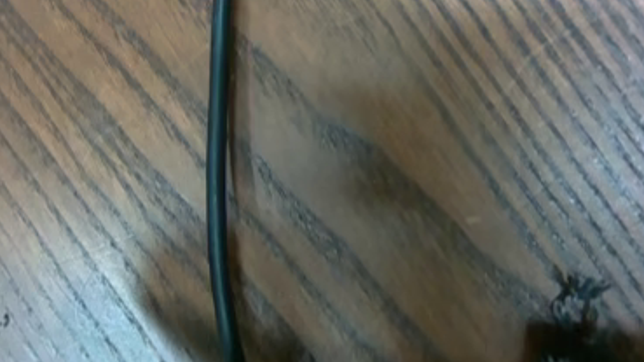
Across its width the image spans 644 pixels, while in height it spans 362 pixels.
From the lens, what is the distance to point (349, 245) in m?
0.111

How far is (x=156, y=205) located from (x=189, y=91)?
2.6cm

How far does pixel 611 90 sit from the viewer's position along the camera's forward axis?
0.330ft

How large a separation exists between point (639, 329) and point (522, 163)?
0.109ft

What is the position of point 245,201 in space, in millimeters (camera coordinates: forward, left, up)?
(115, 16, -4)

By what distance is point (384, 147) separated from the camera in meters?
0.109

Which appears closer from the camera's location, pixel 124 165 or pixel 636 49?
pixel 636 49

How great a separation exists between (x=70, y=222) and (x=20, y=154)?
21mm

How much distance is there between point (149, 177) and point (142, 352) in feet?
0.127

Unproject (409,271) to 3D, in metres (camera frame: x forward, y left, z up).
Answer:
(0.109, -0.016, -0.017)

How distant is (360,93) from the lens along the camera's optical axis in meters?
0.109

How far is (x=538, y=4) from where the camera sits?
0.335ft

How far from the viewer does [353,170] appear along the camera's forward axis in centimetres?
11.0

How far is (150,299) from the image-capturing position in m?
0.121

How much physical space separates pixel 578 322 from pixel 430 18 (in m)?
0.059

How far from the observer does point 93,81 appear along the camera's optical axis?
0.399 feet

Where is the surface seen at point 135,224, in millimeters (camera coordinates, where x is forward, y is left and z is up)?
(121, 41, -10)

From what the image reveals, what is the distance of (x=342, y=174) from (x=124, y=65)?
0.054m

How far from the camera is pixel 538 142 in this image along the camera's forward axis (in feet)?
0.340
